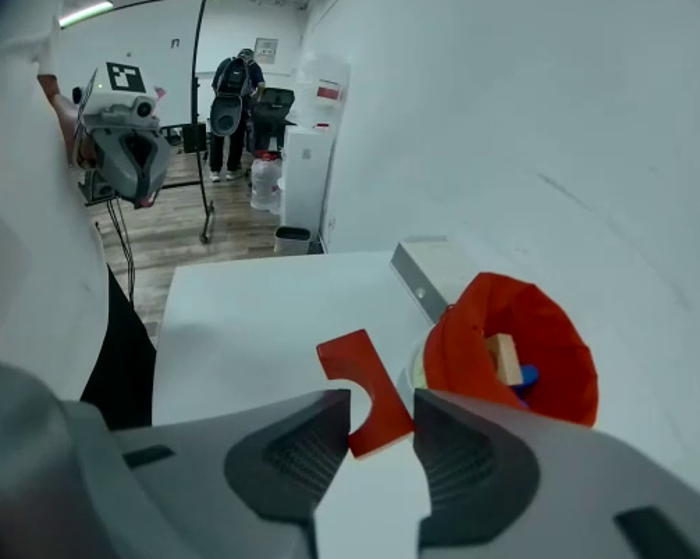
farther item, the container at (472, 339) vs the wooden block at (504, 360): the wooden block
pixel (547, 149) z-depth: 9.2 in
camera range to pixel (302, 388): 10.2 in
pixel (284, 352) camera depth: 11.5 in
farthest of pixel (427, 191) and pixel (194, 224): pixel (194, 224)
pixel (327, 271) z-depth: 16.8 in
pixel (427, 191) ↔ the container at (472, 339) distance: 20.3 in
